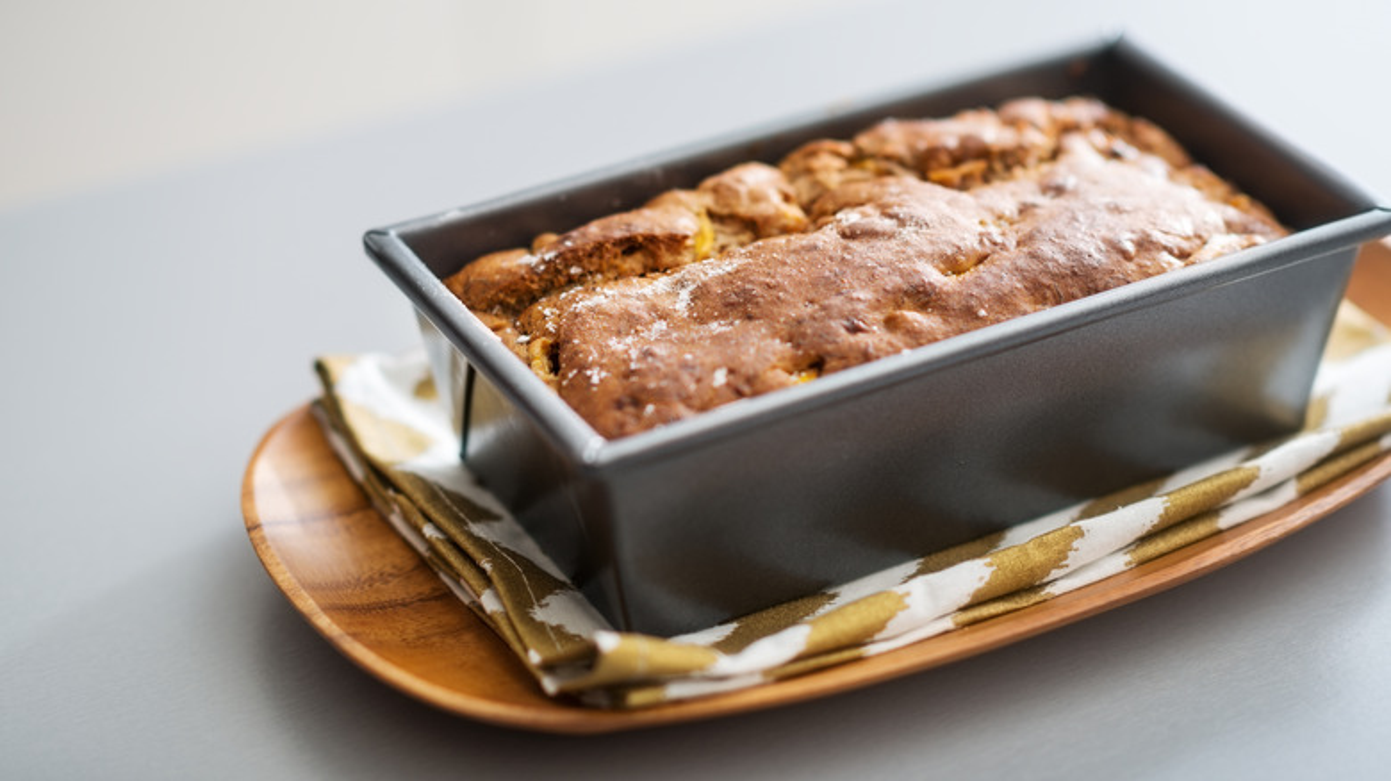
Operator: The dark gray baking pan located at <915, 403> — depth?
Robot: approx. 58.4 cm
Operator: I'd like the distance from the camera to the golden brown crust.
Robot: approx. 62.2 cm
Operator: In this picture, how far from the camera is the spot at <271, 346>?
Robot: approx. 76.1 cm
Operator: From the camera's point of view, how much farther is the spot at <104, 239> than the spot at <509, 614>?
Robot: approx. 23.6 cm
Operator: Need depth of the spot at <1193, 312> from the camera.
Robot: approx. 61.4 cm
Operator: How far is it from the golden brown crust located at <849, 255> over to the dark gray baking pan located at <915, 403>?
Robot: approx. 5.7 cm
